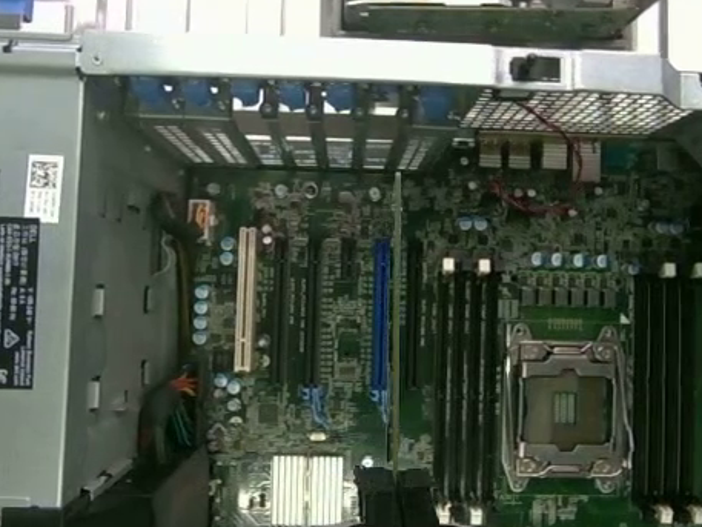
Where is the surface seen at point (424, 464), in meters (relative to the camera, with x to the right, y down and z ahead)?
(0.045, 0.122, 0.367)

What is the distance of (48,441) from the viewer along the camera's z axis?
0.225 metres

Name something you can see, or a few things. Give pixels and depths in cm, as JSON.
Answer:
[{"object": "CPU socket", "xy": [564, 401], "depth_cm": 36.9}]

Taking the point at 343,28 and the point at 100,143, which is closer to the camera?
the point at 100,143

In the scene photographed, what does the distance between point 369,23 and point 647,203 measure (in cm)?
20.6

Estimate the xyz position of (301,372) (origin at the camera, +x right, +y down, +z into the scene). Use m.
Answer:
(-0.030, 0.067, 0.371)

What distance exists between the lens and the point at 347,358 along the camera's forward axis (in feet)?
1.218

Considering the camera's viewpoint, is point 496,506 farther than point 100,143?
Yes

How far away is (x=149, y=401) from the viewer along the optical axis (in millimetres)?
307

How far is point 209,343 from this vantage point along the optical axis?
370mm

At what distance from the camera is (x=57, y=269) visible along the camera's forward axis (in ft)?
0.749

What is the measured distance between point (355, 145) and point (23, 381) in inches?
7.29

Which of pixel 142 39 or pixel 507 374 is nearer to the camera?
pixel 142 39

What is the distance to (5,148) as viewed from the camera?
0.229m

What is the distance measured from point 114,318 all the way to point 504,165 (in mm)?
235

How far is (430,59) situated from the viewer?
229 millimetres

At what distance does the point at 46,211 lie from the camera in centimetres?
22.9

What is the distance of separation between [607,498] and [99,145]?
13.65 inches
